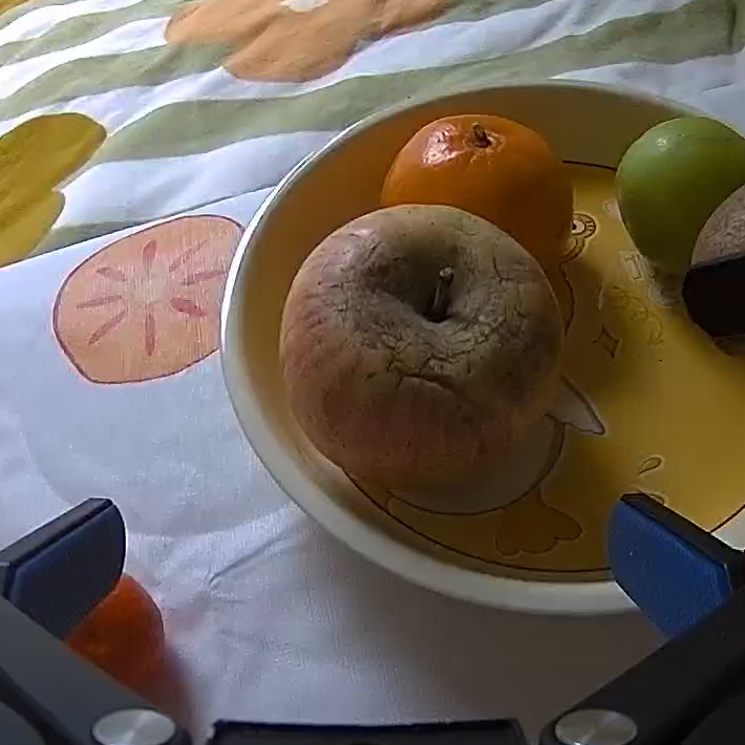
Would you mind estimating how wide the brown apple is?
The width of the brown apple is 6.7 cm.
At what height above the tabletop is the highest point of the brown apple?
Measured up from the tabletop, the highest point of the brown apple is at 7.0 cm.
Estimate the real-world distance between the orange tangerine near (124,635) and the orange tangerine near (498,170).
The distance of the orange tangerine near (124,635) from the orange tangerine near (498,170) is about 16.5 cm.
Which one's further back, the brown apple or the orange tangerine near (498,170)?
Of the brown apple and the orange tangerine near (498,170), the one with the larger depth is the orange tangerine.
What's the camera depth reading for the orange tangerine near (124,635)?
The scene depth at the orange tangerine near (124,635) is 17.9 cm.
